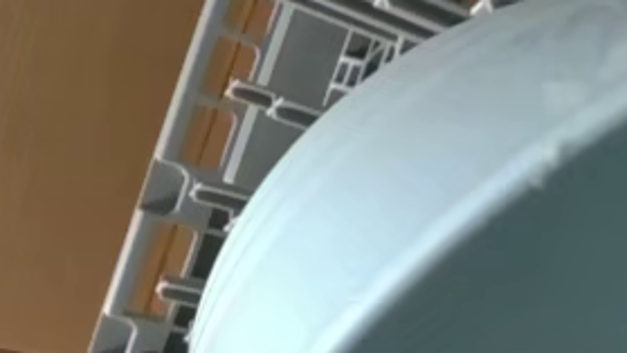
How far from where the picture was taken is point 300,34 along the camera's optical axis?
0.413 metres

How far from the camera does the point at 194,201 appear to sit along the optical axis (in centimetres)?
40.8

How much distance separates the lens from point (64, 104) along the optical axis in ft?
1.858

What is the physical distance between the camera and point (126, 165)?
23.80 inches

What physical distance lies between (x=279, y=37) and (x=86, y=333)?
35.9cm

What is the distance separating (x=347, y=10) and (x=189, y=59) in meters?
0.115

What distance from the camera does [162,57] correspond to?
59.2cm

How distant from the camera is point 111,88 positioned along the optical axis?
1.903 ft

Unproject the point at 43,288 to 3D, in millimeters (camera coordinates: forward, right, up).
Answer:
(601, -230, -97)

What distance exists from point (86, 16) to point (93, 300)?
0.806ft

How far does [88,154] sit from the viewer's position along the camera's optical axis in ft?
1.926

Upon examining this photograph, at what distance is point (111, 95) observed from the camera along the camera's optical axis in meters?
0.582

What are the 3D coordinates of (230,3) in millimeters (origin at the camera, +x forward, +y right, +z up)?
(395, -46, 95)

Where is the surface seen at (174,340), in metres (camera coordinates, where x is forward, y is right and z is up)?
(0.425, -0.082, -0.096)

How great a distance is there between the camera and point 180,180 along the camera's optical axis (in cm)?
40.7
